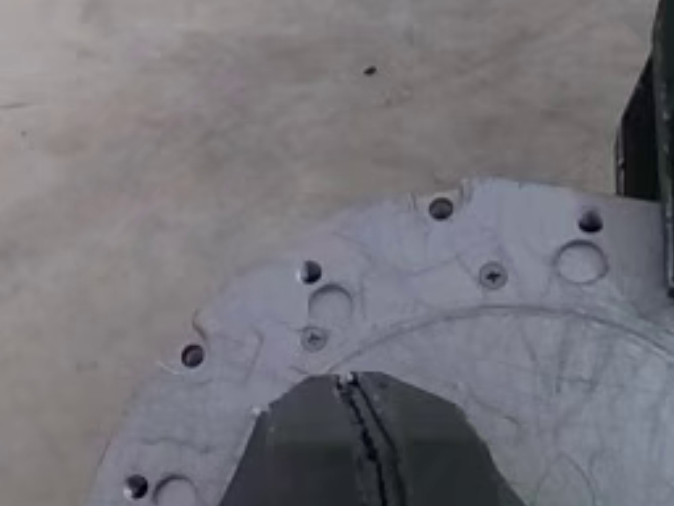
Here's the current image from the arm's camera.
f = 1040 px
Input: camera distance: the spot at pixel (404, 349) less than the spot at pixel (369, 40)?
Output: Yes
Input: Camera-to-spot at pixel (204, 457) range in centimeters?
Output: Approximately 10.3 centimetres
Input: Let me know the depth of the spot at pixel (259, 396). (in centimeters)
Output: Approximately 10.6 centimetres
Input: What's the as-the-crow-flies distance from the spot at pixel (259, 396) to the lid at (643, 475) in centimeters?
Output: Approximately 3.8 centimetres
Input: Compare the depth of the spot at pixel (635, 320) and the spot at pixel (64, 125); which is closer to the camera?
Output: The spot at pixel (635, 320)
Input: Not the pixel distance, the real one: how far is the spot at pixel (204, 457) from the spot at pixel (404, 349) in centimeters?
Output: Approximately 2.4 centimetres
